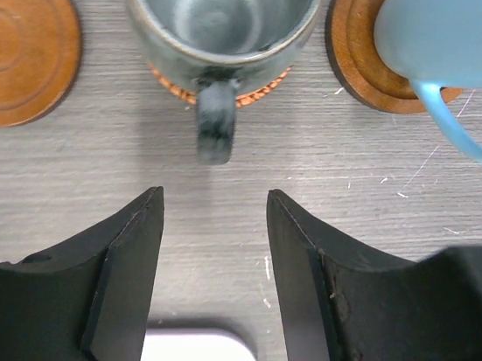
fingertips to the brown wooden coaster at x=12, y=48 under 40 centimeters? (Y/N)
Y

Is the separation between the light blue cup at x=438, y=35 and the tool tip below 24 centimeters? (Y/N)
Y

